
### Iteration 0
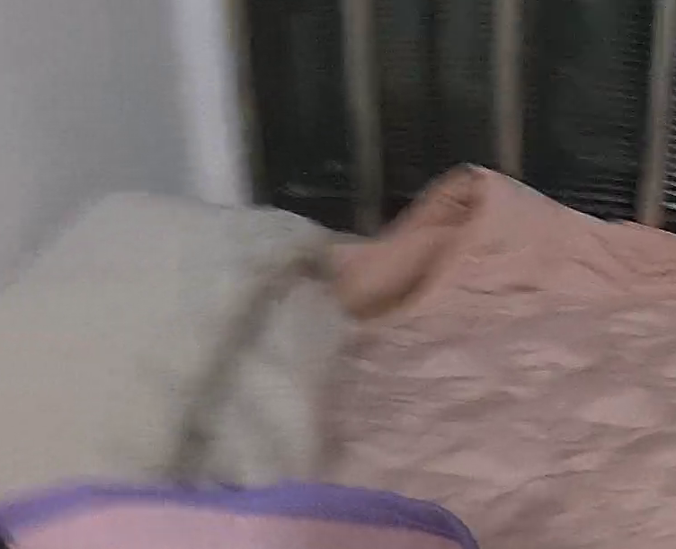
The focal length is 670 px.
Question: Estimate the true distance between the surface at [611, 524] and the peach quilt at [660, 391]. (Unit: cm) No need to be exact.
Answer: 14 centimetres

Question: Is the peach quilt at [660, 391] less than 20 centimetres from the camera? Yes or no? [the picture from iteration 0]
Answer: No


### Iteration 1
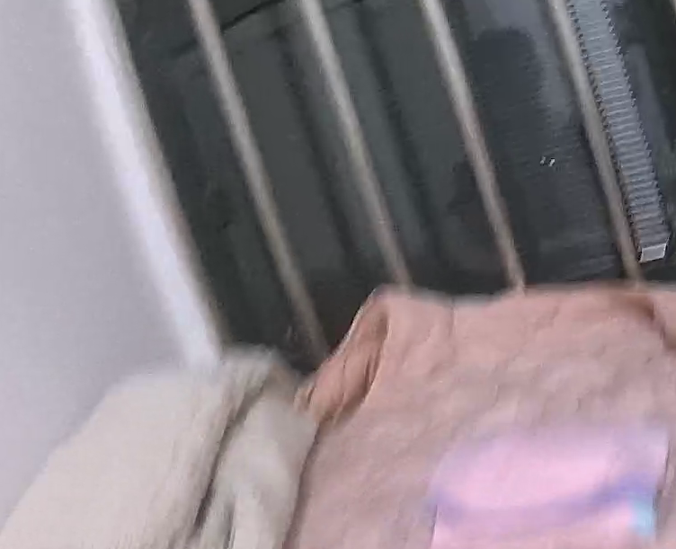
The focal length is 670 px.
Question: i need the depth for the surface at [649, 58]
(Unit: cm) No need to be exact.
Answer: 71 centimetres

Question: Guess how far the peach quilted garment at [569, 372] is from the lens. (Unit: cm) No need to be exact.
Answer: 60 centimetres

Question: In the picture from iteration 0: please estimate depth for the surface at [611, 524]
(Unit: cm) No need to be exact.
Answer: 32 centimetres

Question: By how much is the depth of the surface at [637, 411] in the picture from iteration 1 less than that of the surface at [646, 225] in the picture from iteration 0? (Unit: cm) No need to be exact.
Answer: 9 centimetres

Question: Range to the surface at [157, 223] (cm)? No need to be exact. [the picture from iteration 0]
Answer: 48 centimetres

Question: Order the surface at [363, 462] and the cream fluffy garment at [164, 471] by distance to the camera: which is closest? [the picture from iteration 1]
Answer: The cream fluffy garment at [164, 471]

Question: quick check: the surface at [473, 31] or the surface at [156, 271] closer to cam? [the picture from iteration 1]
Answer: The surface at [473, 31]

